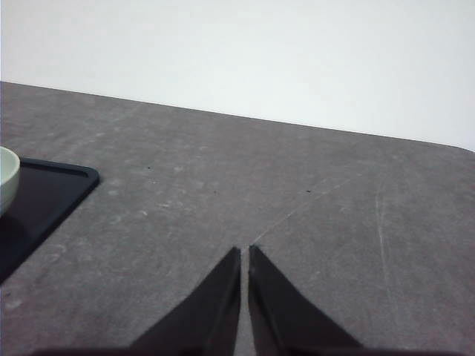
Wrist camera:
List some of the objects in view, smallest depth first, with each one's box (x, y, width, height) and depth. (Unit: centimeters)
1. white bowl: [0, 146, 20, 71], 32.9 cm
2. black tray: [0, 158, 99, 126], 38.4 cm

